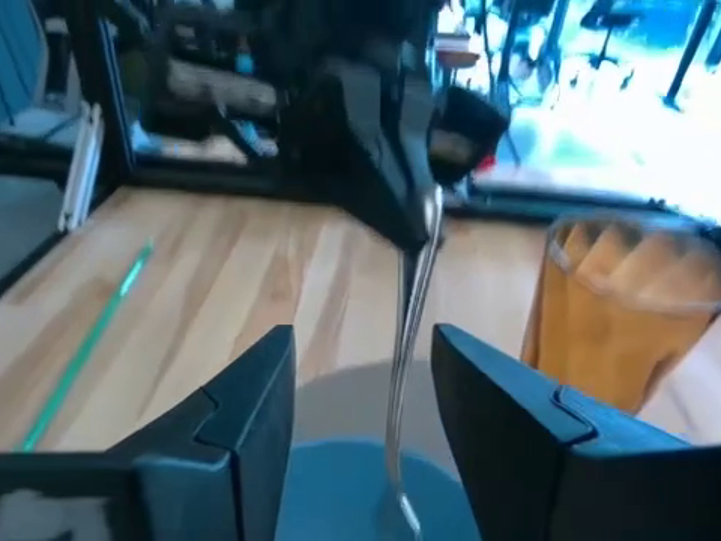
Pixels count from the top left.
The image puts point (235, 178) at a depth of 0.623 m.
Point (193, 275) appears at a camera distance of 0.481 m.
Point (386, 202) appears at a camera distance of 0.192 m.
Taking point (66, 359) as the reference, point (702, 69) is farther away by 3.607 m.
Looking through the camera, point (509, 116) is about 0.265 m away.
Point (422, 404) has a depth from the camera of 0.374 m.
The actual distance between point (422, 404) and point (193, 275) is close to 0.259 m.
